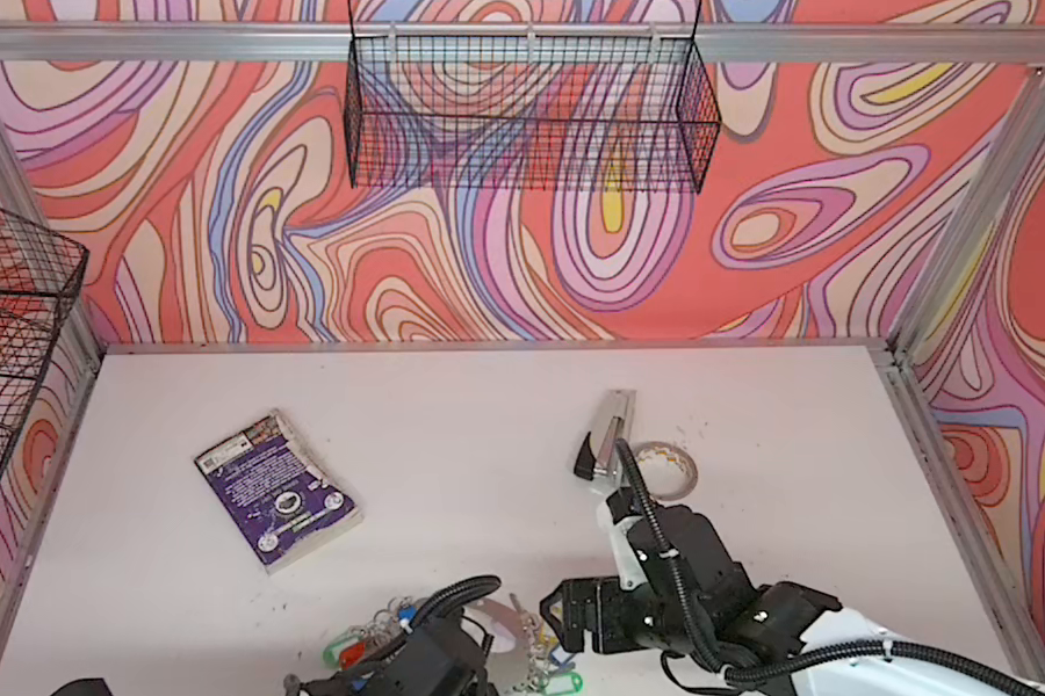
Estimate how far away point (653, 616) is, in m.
0.724
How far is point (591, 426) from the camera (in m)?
1.143
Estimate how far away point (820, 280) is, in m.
1.218
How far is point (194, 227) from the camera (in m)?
1.125
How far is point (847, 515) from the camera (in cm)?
106.6
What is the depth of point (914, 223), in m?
1.147
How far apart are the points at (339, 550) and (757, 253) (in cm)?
69.8
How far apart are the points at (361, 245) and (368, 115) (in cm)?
23.1
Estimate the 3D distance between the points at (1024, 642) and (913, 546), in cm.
15.9
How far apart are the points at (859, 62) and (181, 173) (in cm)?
82.1
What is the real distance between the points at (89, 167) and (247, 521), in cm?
47.6
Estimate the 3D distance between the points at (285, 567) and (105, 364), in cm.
45.7
